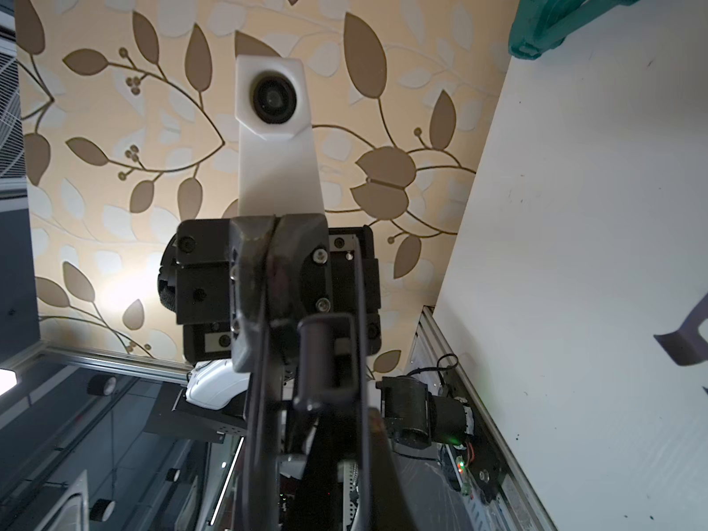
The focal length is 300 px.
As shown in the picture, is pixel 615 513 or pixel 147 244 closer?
pixel 615 513

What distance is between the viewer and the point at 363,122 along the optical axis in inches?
25.11

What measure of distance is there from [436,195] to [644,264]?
0.46 metres

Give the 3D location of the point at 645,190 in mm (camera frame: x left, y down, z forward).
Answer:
(-265, -64, 271)

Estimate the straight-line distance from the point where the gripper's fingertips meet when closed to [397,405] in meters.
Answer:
0.39

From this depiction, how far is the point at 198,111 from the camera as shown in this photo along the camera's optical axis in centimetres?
62.3

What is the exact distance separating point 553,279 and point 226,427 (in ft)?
1.62

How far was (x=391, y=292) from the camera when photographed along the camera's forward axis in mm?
765

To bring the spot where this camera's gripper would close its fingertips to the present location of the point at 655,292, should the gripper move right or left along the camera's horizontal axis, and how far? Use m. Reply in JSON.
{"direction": "right", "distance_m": 0.250}

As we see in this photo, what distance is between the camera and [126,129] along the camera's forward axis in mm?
631

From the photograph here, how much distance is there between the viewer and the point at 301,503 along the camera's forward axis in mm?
62

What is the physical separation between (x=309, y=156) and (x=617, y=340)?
1.021ft

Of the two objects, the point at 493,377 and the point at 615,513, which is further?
the point at 493,377

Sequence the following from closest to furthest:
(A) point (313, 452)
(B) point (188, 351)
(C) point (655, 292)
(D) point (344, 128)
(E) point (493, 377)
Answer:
(A) point (313, 452), (B) point (188, 351), (C) point (655, 292), (E) point (493, 377), (D) point (344, 128)

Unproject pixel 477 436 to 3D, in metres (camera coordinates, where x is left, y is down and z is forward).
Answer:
(-0.179, 0.230, 0.436)

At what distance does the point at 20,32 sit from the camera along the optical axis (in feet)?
1.88

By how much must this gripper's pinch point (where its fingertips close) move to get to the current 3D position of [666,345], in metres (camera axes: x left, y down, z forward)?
(-0.244, 0.009, 0.139)

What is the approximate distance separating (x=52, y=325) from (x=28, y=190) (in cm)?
32.8

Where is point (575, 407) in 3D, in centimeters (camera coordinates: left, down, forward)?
(-22.4, 13.3, 30.5)

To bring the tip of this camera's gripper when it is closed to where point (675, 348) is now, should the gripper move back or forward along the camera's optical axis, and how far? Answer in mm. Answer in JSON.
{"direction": "forward", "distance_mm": 132}

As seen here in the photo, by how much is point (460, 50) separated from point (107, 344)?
42.67 inches

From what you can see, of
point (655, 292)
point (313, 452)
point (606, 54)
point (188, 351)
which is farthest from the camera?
point (606, 54)

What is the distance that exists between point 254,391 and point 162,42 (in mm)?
756

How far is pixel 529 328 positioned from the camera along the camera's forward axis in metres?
0.39

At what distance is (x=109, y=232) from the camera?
0.70 m

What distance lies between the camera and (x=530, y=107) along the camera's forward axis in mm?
463

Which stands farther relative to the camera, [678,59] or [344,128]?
[344,128]
